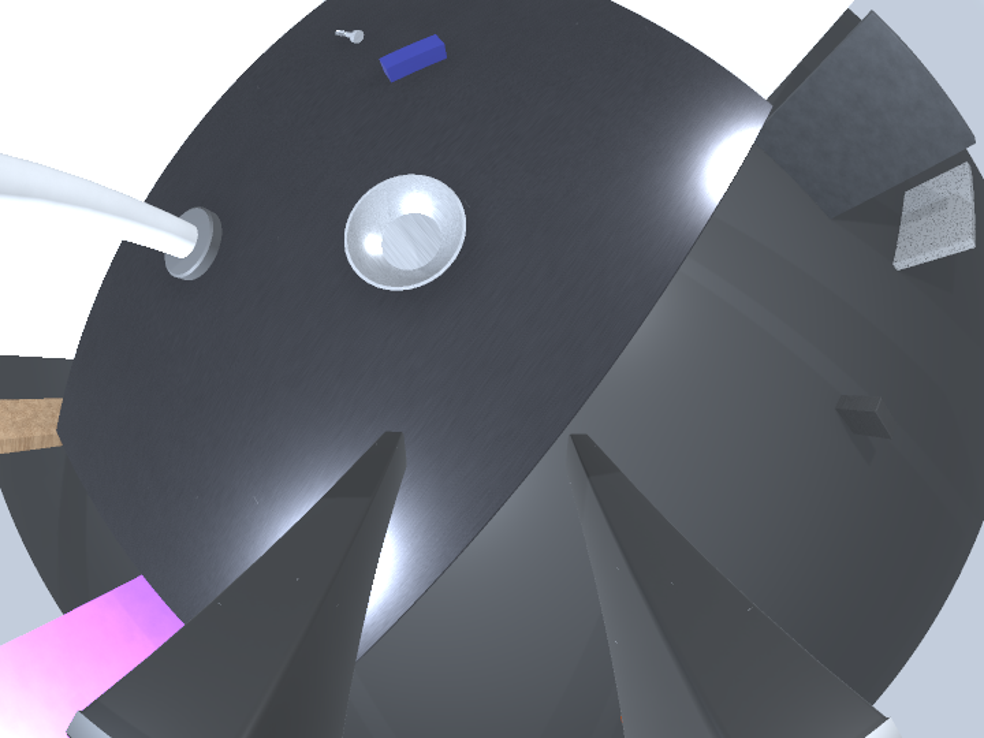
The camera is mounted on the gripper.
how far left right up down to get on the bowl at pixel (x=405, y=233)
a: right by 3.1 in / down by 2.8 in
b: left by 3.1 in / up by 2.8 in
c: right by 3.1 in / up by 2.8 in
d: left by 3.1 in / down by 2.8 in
b
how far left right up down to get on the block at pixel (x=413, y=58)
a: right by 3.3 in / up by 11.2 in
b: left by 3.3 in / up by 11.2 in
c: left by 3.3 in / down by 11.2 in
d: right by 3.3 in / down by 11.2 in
b
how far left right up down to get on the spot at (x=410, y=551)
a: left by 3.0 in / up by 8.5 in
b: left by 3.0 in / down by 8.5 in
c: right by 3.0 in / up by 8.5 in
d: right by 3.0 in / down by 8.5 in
b
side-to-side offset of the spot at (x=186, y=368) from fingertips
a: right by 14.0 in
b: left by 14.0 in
b
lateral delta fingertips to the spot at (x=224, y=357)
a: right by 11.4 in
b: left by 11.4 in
b
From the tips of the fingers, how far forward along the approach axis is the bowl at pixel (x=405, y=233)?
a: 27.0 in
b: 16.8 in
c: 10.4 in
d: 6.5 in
c
